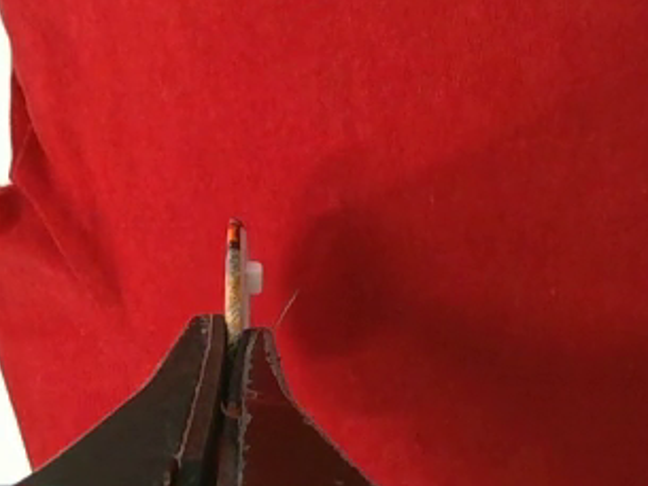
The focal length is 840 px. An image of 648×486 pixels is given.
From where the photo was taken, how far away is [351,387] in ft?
0.586

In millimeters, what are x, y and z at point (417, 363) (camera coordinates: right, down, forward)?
(18, 24, 166)

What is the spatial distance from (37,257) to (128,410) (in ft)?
0.502

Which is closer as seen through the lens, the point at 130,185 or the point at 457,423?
the point at 457,423

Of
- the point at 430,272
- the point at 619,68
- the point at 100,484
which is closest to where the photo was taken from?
the point at 100,484

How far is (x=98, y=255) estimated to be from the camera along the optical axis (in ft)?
0.763

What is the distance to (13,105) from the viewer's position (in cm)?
25.0

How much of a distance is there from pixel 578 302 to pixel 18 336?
7.68 inches

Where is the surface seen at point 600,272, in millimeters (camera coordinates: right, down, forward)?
(44, 5, 138)

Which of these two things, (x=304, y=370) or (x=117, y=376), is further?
(x=117, y=376)

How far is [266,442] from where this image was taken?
0.293 ft

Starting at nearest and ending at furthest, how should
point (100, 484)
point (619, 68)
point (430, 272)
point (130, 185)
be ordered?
point (100, 484)
point (619, 68)
point (430, 272)
point (130, 185)

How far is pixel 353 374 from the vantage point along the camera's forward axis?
0.178 metres

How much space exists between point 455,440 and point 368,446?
2.3 cm

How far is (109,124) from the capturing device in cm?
22.5

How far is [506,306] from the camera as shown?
15.1cm

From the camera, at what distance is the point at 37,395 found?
0.883 feet

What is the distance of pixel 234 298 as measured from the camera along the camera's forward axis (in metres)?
0.144

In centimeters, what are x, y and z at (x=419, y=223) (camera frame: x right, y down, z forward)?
(1.8, -0.4, 16.1)

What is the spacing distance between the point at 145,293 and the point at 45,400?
0.236 ft

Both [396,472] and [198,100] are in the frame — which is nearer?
[396,472]

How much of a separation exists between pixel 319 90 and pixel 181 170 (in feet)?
0.167

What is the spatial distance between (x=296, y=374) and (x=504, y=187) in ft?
0.225
